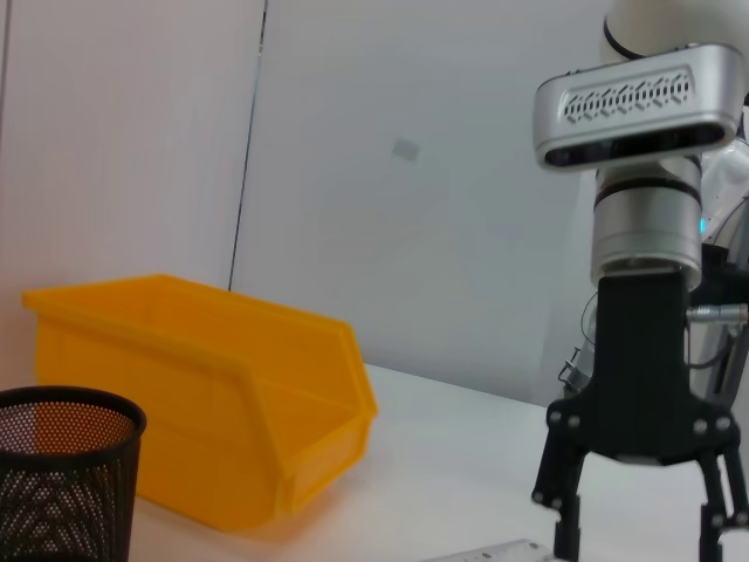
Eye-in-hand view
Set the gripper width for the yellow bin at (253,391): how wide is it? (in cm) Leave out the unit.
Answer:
23.9
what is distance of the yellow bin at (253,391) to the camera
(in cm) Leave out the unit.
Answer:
41.9
